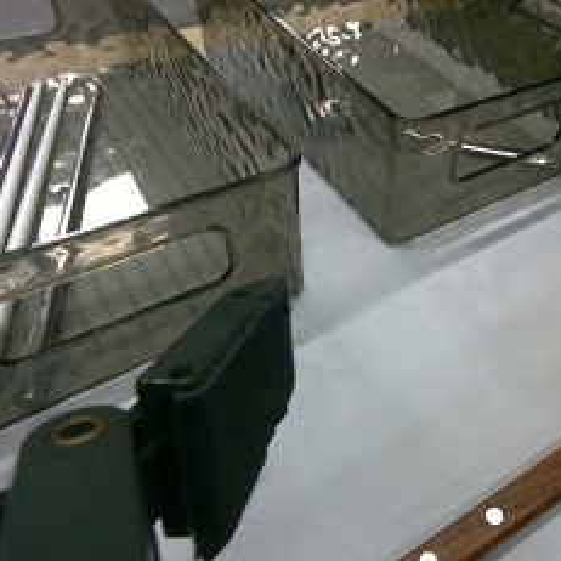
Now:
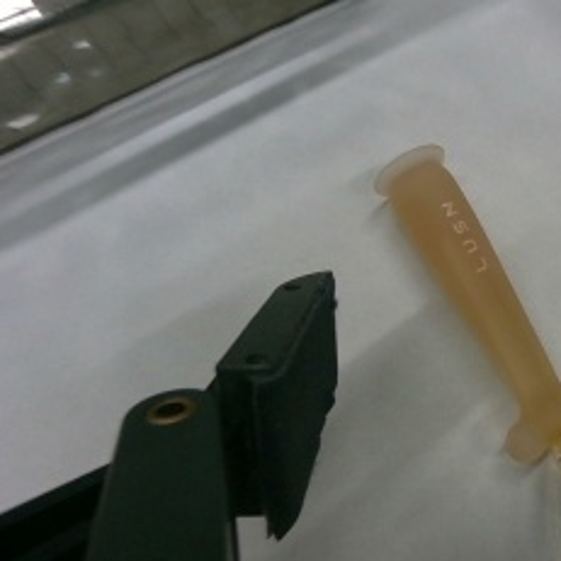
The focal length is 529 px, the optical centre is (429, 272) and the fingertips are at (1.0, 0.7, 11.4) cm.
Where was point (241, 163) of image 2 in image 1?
[531, 241]
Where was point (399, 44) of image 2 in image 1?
out of view
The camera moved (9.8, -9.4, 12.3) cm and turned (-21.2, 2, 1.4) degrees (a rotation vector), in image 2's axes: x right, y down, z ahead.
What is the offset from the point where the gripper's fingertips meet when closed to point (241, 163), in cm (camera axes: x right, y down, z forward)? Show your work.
Same point in image 1: (531, 241)
Lens distortion: small
With the camera's turn undone = (531, 241) rotated by (21.2, -2, -1.4) degrees = (517, 29)
Shift in x = 517 - 241 = 276 px
Pixels from centre = 517 - 429 = 88 px
Depth = (focal length · move right - pixels from centre · move ahead) / shift = (529 · 9.8 - 88 · 12.3) / 276 = (5184.2 - 1082.4) / 276 = 4101.8 / 276 = 14.9 cm
Right of the camera = (x - centre x) · depth / focal length = (241 - 429) · 14.9 / 529 = -5.3 cm
Down from the camera = (y - centre y) · depth / focal length = (163 - 272) · 14.9 / 529 = -3.1 cm
Offset = (right, down, depth) - fingertips = (-5.3, -3.1, 14.9) - (1.0, 0.7, 11.4) = (-6.3, -3.8, 3.5) cm
Between the fingers? no
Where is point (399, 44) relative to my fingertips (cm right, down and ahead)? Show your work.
Same point in image 1: out of view, so can't triangulate
Estimated depth ≈ 17.1 cm
Right of the camera = (x - centre x) · depth / focal length = (399 - 429) · 17.1 / 529 = -1.0 cm
Down from the camera = (y - centre y) · depth / focal length = (44 - 272) · 17.1 / 529 = -7.4 cm
Offset = (right, down, depth) - fingertips = (-1.0, -7.4, 17.1) - (1.0, 0.7, 11.4) = (-2.0, -8.1, 5.7) cm
Between the fingers? no
